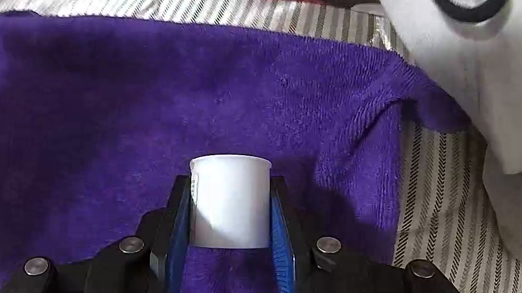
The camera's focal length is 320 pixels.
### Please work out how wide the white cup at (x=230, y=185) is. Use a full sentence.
The span of the white cup at (x=230, y=185) from edge to edge is 2.5 centimeters.

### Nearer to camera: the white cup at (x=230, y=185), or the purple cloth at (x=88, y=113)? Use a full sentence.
In this photo, of the white cup at (x=230, y=185) and the purple cloth at (x=88, y=113), the one closer to the camera is the white cup.

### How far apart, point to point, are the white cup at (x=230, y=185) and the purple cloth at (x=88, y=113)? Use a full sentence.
Taking depth into account, the white cup at (x=230, y=185) and the purple cloth at (x=88, y=113) are 11.0 centimeters apart.

